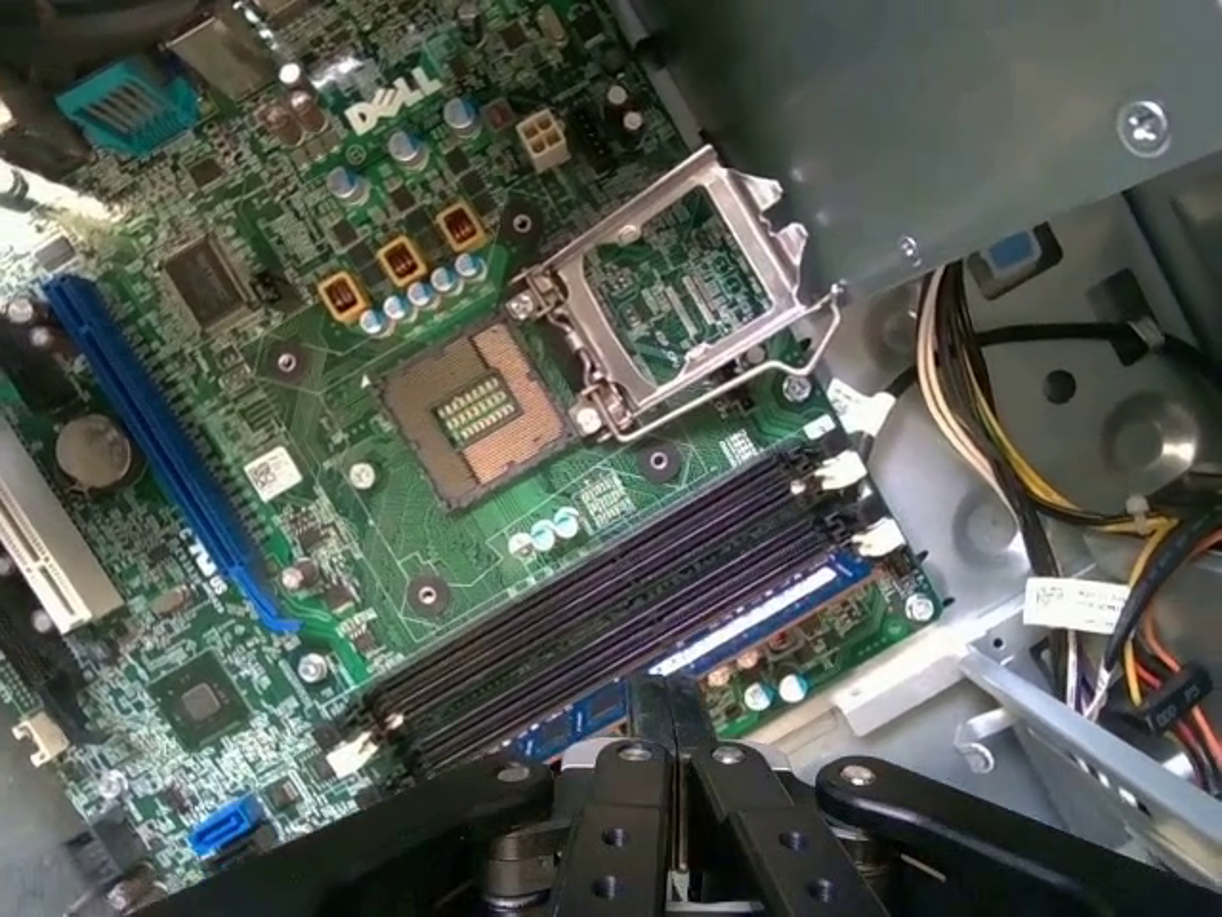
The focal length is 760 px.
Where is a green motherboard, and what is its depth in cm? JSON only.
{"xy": [405, 505], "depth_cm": 21.1}
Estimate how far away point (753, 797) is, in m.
0.100
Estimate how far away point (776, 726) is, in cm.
22.8
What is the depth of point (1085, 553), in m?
0.221
